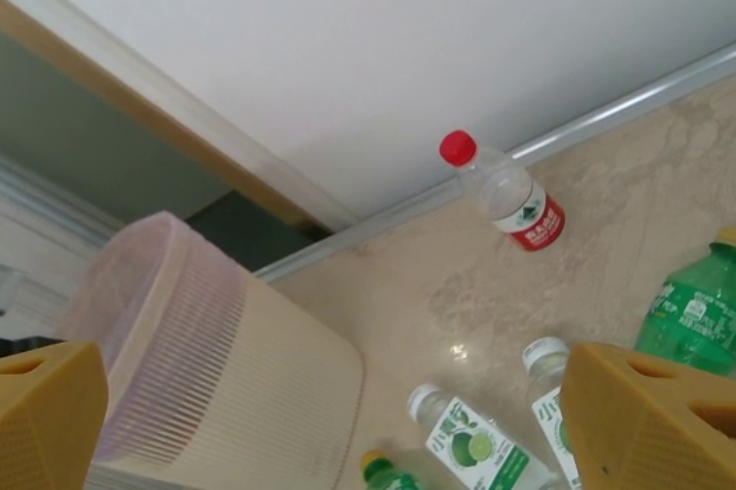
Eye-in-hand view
Seen from the camera, would moving rightward make the gripper's sideways miss of the green bottle at pixel x=699, y=326 worse?
Answer:
no
Is the cap at pixel x=458, y=149's pixel column index in the image higher than the green bottle at pixel x=699, y=326's?
Answer:
no
